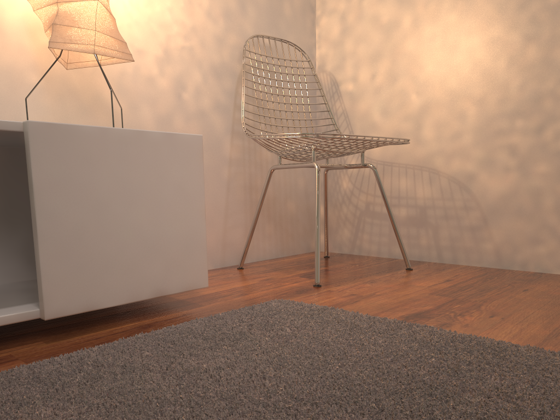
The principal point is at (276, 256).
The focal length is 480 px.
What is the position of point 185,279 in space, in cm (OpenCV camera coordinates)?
(-23, 6, 121)

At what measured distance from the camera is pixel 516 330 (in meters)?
1.02

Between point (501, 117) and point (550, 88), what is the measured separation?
0.17m

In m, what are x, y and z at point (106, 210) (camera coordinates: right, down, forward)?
(-0.37, -0.10, 1.04)

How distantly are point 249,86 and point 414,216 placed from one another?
84cm

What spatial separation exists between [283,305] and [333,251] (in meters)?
1.12

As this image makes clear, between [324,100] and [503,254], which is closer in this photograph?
[503,254]

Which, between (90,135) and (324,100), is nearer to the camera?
(90,135)

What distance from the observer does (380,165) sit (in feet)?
6.70

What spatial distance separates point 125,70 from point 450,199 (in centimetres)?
125

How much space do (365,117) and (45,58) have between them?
125 cm

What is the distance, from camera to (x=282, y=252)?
2.15 metres

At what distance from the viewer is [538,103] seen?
63.5 inches

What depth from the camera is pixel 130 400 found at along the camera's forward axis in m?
0.66

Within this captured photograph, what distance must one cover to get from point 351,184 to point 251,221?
50cm

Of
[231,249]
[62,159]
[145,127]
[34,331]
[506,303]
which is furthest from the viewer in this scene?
[231,249]

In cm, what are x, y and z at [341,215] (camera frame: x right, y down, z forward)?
(30, -19, 221)

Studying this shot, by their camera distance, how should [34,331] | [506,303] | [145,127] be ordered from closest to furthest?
[34,331]
[506,303]
[145,127]

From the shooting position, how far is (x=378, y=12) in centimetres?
197

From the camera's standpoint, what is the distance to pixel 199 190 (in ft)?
4.01

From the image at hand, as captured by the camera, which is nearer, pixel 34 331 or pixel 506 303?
pixel 34 331

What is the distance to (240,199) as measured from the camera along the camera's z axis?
76.3 inches

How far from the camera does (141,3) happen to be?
1.55 m
